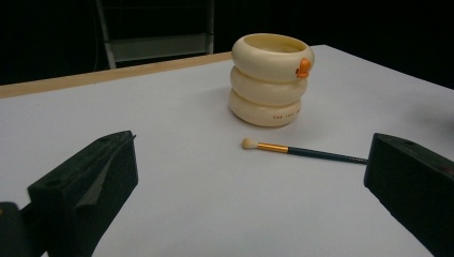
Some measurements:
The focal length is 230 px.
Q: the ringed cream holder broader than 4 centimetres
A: Yes.
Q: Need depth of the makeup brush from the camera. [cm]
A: 27.3 centimetres.
